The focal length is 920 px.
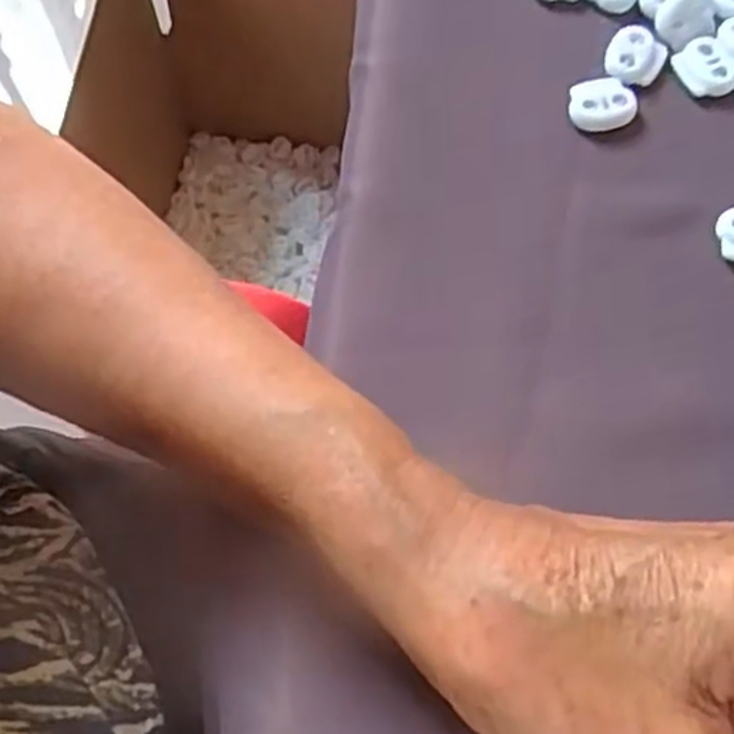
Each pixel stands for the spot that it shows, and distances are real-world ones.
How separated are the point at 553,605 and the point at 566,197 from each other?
16.6 cm

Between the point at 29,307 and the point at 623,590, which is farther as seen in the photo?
the point at 29,307

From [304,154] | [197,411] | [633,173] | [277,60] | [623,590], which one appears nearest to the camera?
[623,590]

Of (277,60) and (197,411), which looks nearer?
(197,411)

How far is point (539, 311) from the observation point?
0.29 m

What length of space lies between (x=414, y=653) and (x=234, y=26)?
27.35 inches

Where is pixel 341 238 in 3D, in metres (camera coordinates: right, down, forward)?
(-0.009, -0.042, 0.306)

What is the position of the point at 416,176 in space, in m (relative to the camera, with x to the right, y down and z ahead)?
(0.017, -0.064, 0.313)

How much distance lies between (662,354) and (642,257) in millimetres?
35

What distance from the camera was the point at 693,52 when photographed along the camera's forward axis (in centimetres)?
32.3

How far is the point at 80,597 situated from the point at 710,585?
0.20 metres

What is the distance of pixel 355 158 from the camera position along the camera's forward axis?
1.046 feet

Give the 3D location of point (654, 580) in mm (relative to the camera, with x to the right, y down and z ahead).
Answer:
(57, 42, 182)

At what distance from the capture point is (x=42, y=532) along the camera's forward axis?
299 mm

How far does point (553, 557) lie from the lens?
187mm

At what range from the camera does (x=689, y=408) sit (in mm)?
275

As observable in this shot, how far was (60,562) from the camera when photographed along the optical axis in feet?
0.97

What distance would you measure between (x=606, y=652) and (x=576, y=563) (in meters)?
0.02

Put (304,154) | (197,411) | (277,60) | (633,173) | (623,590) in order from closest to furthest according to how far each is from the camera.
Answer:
(623,590), (197,411), (633,173), (277,60), (304,154)

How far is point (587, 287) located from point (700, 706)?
148 mm

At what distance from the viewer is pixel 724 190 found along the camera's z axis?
306 mm

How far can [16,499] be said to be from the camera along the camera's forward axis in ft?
1.00

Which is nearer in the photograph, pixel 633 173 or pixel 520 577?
pixel 520 577
